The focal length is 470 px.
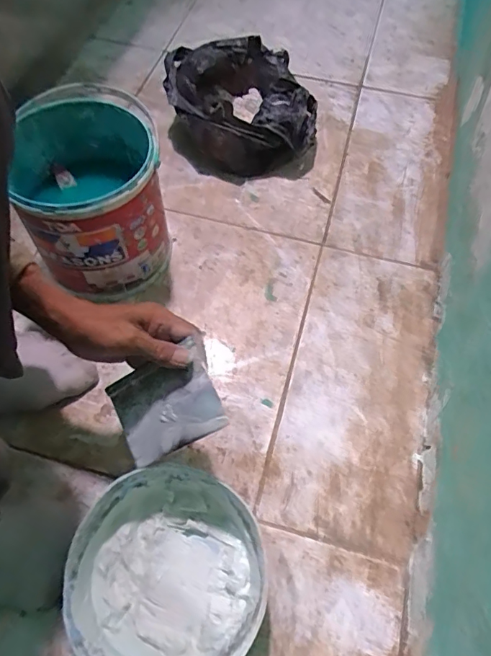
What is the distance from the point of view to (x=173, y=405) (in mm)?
455

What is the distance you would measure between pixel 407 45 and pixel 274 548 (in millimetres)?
1049

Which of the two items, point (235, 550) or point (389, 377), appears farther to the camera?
point (389, 377)

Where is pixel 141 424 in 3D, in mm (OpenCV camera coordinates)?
(-105, 97, 470)

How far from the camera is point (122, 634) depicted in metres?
0.453

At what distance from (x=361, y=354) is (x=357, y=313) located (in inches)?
2.48

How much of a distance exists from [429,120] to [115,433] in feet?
2.577

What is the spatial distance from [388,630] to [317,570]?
8.5cm

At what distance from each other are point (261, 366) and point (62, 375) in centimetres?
24.8

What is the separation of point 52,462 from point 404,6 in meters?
1.223

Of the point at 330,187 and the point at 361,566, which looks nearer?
the point at 361,566

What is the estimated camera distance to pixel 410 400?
1.930 ft

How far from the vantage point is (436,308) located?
64.8 centimetres

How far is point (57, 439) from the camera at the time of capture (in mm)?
562

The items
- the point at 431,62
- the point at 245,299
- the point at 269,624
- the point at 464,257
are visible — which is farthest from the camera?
the point at 431,62

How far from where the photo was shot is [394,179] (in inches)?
31.20

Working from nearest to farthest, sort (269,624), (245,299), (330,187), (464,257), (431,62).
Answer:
(269,624) → (464,257) → (245,299) → (330,187) → (431,62)

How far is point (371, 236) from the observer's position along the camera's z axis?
0.719m

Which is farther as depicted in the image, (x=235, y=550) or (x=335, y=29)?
(x=335, y=29)

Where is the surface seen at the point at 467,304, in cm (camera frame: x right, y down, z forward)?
(25.7, -2.7, 53.9)

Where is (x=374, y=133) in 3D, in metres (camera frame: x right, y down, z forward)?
(0.236, -0.354, 0.850)

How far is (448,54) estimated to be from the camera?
974mm

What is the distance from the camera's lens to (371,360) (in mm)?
616
